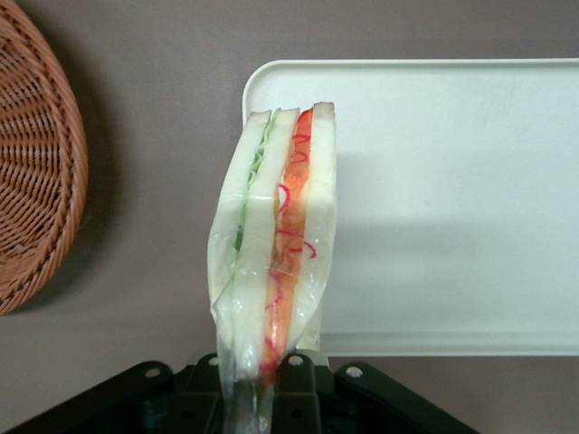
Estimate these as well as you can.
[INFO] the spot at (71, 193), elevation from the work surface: 54mm
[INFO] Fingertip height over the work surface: 164mm
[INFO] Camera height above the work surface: 315mm
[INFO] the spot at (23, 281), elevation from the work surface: 51mm
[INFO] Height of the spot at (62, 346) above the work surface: 0mm
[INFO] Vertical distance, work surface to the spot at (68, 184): 53mm
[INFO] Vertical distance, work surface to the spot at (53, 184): 16mm
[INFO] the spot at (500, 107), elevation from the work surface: 0mm
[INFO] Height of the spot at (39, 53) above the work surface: 56mm
